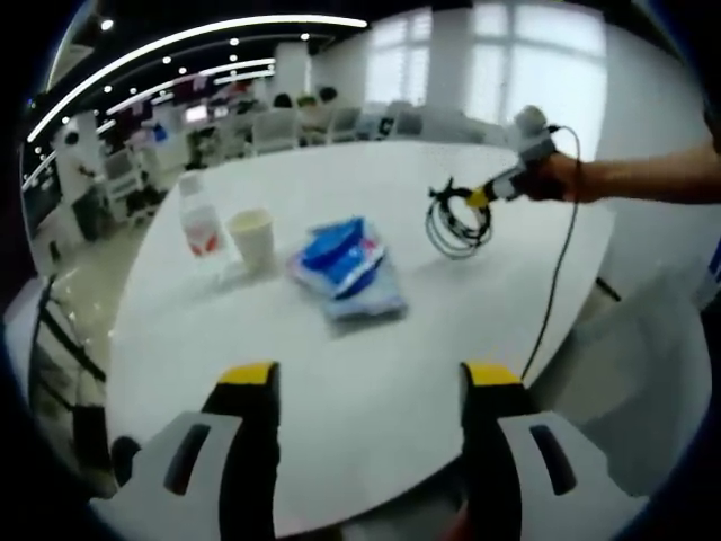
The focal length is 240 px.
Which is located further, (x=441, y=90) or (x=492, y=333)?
(x=441, y=90)

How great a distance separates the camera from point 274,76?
3701mm

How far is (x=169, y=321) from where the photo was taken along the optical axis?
256 millimetres

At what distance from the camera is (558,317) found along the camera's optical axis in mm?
299

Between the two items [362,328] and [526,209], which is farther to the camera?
[526,209]

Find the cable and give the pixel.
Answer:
[456, 222]

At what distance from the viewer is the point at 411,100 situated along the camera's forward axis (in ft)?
9.616

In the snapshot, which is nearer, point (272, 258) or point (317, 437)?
point (317, 437)

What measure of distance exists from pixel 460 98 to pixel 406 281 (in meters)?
3.031

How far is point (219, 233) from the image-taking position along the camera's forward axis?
28.5 centimetres

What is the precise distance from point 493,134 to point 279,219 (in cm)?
265.8

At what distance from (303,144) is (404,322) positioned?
2.694m

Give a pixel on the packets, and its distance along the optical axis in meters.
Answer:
[348, 271], 0.330 meters

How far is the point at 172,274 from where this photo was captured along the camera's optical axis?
0.329 metres

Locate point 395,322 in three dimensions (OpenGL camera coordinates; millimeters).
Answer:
(36, -71, -294)

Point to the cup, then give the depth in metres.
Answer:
[252,239], 0.309 metres

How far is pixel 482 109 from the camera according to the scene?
2.082 metres

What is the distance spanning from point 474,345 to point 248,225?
0.351 m

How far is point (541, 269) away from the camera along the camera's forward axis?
39.3 centimetres

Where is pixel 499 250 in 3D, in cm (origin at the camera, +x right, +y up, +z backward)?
(26.9, 3.2, -43.5)
